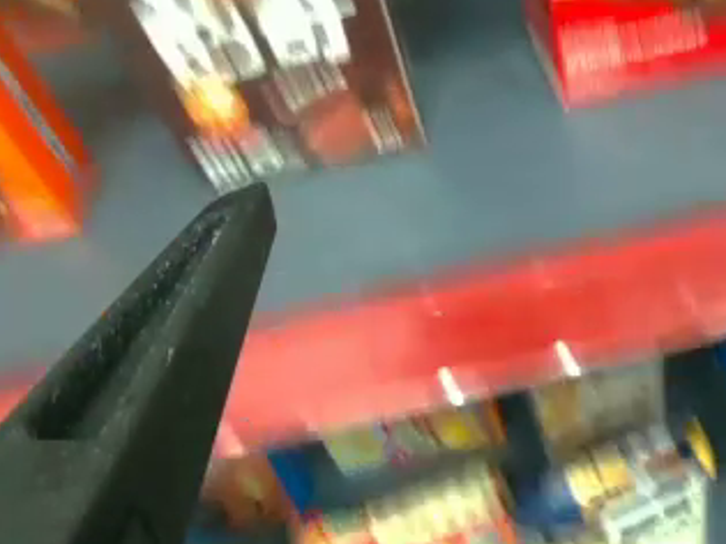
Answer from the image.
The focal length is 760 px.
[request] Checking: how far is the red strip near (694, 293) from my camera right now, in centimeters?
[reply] That's 24.3 centimeters.
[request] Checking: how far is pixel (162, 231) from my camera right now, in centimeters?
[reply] That's 31.2 centimeters.
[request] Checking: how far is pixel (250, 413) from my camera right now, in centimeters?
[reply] That's 27.0 centimeters.
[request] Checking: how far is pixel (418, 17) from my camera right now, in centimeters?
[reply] That's 38.0 centimeters.
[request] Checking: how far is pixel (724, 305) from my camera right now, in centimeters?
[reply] That's 24.3 centimeters.
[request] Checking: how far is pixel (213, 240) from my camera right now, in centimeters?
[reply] That's 11.1 centimeters.
